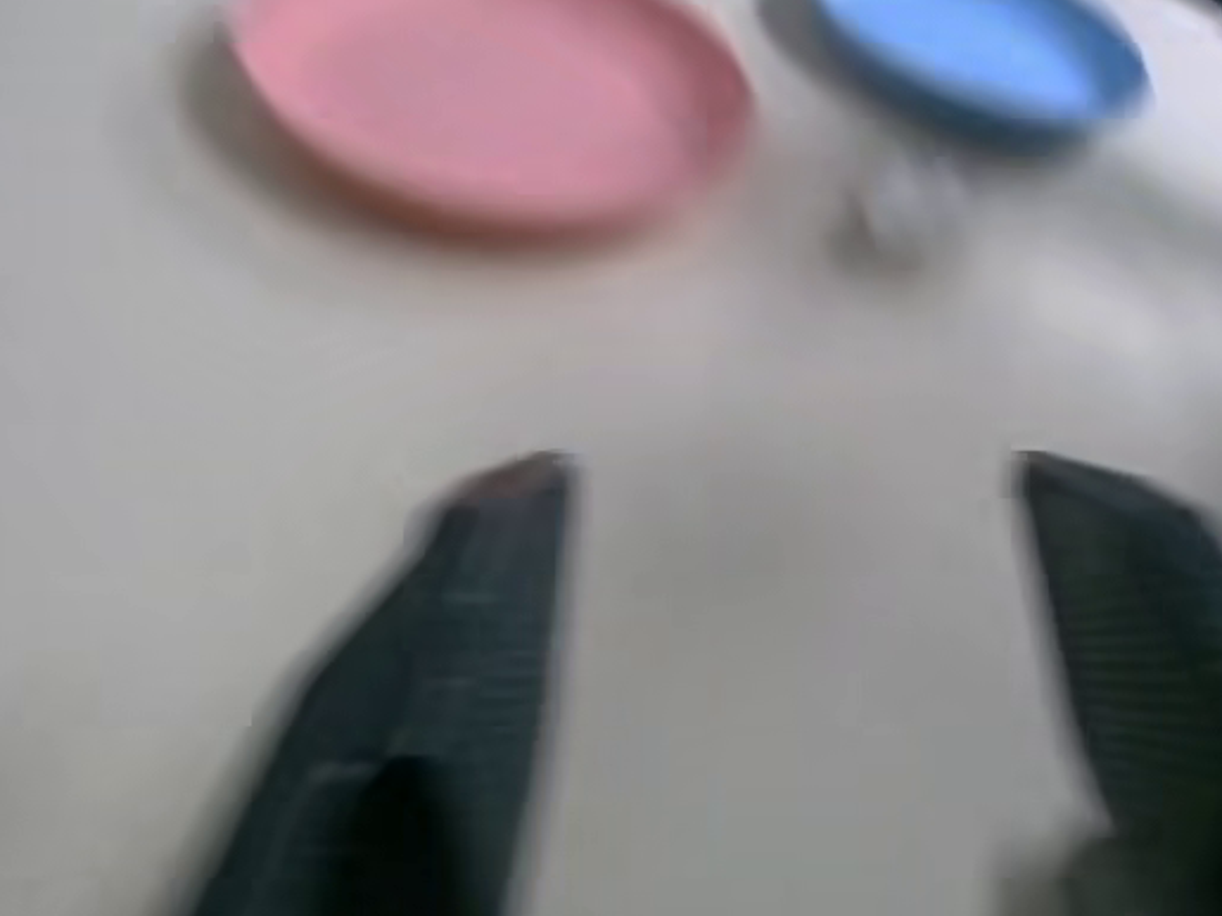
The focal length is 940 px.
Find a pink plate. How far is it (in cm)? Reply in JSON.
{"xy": [499, 62], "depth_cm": 38.1}
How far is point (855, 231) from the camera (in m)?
0.367
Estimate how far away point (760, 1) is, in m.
0.486
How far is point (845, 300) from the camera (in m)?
0.338
